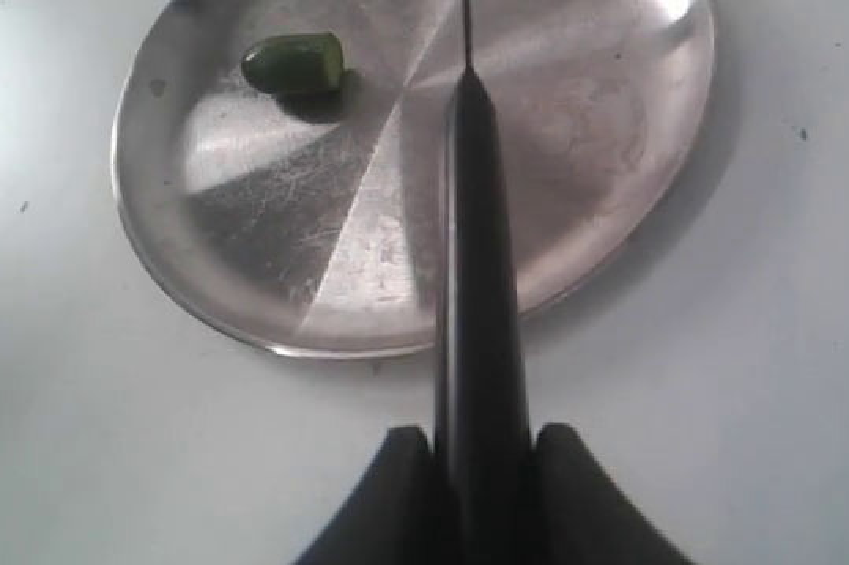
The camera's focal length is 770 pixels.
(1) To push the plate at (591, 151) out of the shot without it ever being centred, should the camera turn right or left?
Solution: Left.
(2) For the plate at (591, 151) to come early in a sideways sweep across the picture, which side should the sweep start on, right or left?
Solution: Right.
